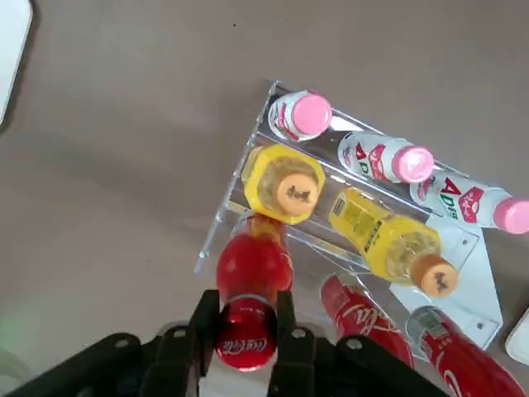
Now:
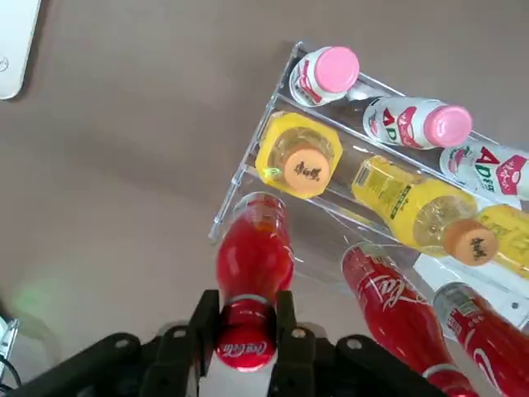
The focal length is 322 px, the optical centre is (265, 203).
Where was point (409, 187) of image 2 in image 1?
[380, 222]
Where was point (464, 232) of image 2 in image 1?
[428, 267]
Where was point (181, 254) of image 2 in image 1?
[164, 282]
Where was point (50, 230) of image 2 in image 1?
[29, 261]
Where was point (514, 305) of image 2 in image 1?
[479, 326]
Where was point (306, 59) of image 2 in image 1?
[283, 102]
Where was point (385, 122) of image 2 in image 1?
[358, 156]
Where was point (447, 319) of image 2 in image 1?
[420, 342]
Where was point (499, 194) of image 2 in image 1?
[462, 222]
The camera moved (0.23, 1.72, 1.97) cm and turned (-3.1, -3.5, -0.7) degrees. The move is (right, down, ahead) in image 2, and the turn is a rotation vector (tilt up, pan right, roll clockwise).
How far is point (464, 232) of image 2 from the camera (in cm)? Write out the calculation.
Same point in image 1: (428, 267)
Lens distortion: small
With the camera's turn undone = (428, 267) rotated by (3.1, 3.5, 0.7) degrees = (451, 253)
Parallax in y = 253 - 232 = 21 px
Pixels from centre = 253 - 203 = 50 px
Depth = (focal length * move down - pixels from centre * move ahead) / parallax = (322 * 1.72 - 50 * 1.97) / 21 = (553.84 - 98.5) / 21 = 455.34 / 21 = 21.7 cm
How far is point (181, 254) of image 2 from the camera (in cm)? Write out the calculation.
Same point in image 1: (164, 282)
Lens distortion: small
With the camera's turn undone = (164, 282) rotated by (3.1, 3.5, 0.7) degrees = (185, 261)
Parallax in y = 261 - 254 = 7 px, too small to triangulate
Estimated depth ≈ 56.1 cm
